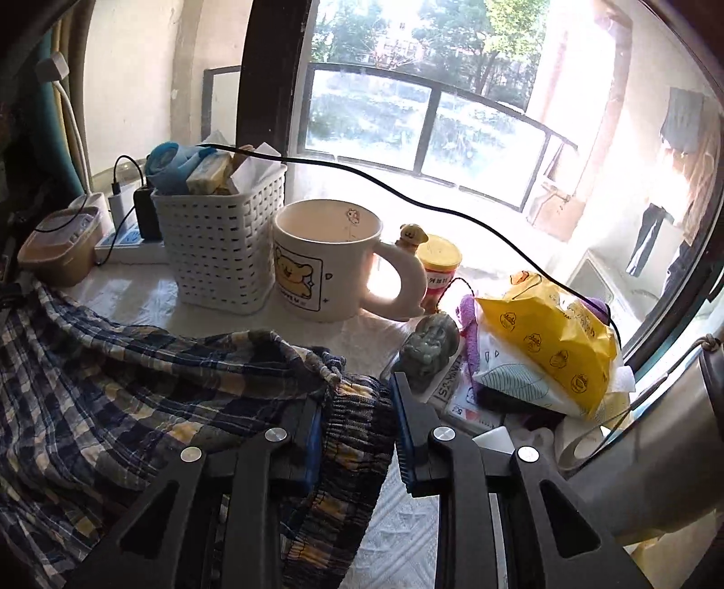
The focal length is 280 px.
Can you tell how far the point at 378,525 is from the camera in centimetres? No need to be exact. Format: JSON
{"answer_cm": 13}
Can you tell how far the white basket at 222,245 is from the camera in centimetres? No need to be exact. Format: JSON
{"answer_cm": 19}
Can you tell how far the point at 320,111 is from the camera in centimetres? No need to be exact. Format: JSON
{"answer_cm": 142}
